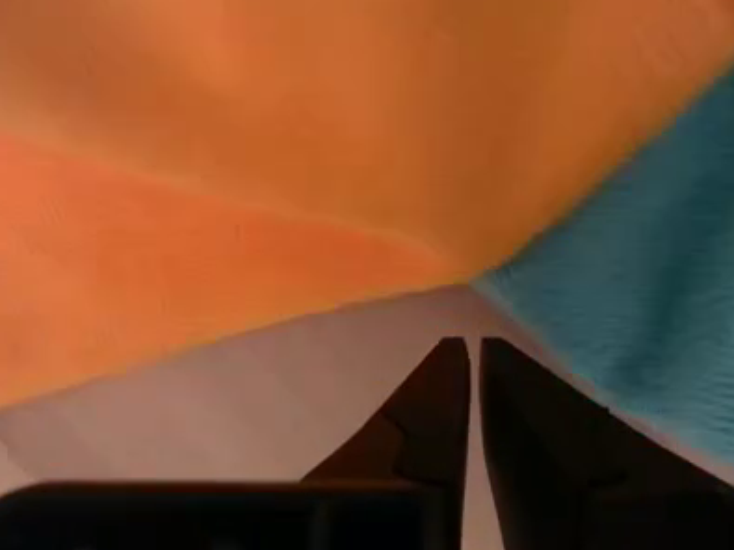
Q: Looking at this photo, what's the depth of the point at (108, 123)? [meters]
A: Maybe 0.127 m.
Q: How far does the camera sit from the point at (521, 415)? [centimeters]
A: Close to 7.6 cm.
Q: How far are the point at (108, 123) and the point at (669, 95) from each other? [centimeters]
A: I'd say 10.7 cm.
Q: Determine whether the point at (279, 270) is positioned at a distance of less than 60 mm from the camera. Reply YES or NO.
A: NO
